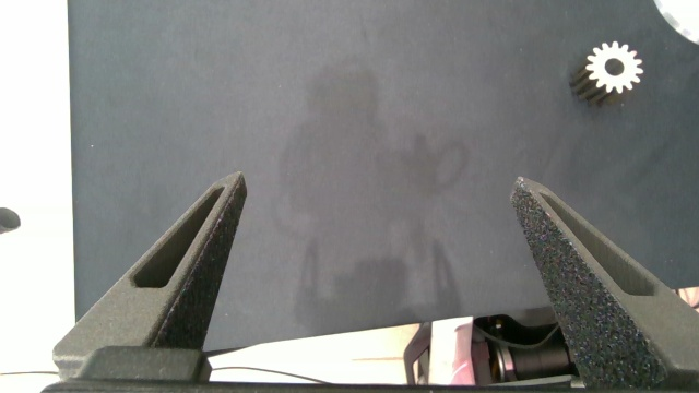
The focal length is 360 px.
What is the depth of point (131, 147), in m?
0.317
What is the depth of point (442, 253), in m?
0.289
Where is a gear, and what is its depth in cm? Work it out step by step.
Location: (609, 71)
Edge pixels: (588, 55), (624, 91)
Apparent size = √((624 - 588)² + (91 - 55)²) = 51 px
Physical size ≈ 3.8 cm
Distance from the camera = focal length · physical size / apparent size = 360 · 3.8 / 51 = 26.8 cm
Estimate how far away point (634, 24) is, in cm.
30.1
